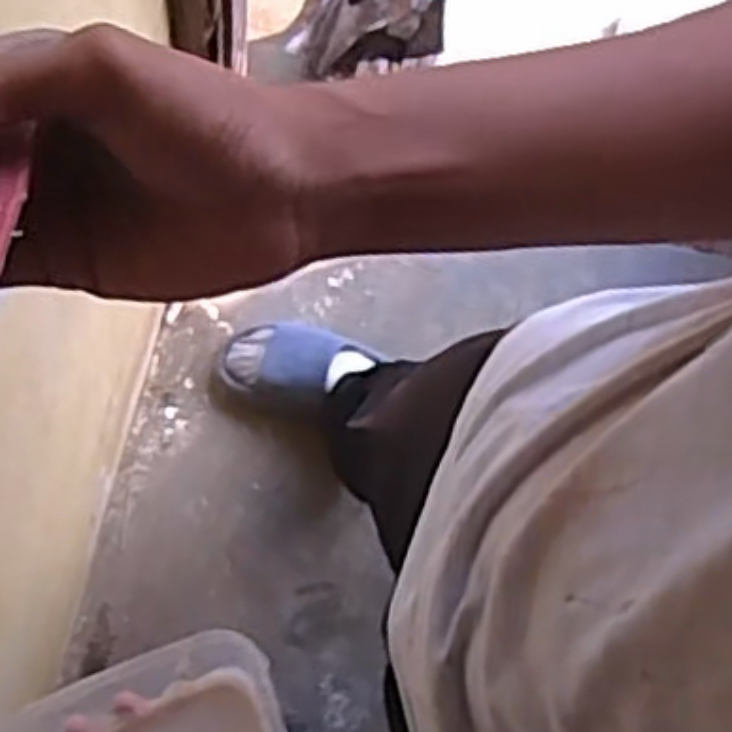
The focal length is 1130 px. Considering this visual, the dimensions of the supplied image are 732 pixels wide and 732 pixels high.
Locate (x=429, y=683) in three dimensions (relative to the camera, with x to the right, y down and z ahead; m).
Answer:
(0.026, 0.135, 0.478)

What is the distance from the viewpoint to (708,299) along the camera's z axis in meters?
0.48

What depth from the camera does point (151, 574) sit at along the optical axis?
4.411ft

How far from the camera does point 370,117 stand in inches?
13.90

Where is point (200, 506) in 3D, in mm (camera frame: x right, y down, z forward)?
(-213, 181, 1426)

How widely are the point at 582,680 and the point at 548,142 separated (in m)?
0.18

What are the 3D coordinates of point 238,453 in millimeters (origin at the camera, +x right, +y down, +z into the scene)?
(-168, 115, 1460)

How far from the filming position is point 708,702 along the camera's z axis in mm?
345

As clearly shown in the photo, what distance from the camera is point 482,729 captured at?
452 mm

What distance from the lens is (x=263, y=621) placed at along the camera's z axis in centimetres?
135.3

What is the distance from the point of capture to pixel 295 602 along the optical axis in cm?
136.5

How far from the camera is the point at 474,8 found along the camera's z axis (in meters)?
1.65

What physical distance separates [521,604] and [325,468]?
100.2cm

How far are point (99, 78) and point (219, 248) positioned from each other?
0.217 ft

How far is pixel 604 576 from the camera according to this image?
0.40 m
